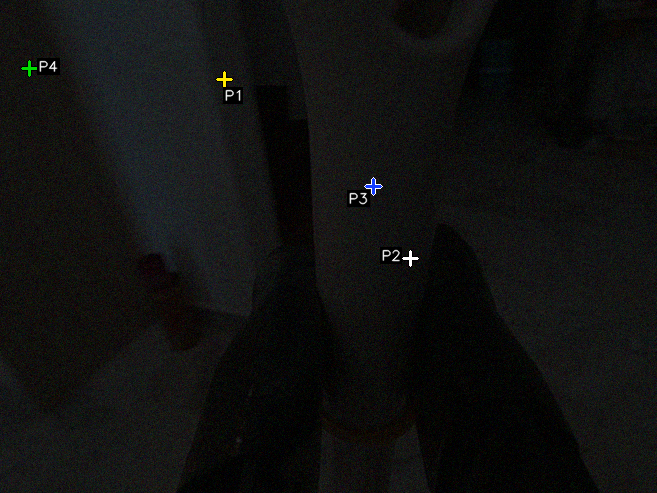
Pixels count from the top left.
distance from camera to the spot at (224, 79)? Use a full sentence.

The range from the camera to the spot at (224, 79) is 36.2 inches.

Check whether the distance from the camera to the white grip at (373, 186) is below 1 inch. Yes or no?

No

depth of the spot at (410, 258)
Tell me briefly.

The spot at (410, 258) sits 2.7 inches from the camera.

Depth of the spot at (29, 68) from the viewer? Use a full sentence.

The spot at (29, 68) appears at a camera distance of 37.0 inches.

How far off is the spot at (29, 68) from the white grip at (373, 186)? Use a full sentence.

The real-world distance between the white grip at (373, 186) and the spot at (29, 68) is approximately 46.3 inches.

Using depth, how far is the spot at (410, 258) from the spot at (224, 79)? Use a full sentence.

A string stretched from the spot at (410, 258) to the spot at (224, 79) would measure 37.7 inches.

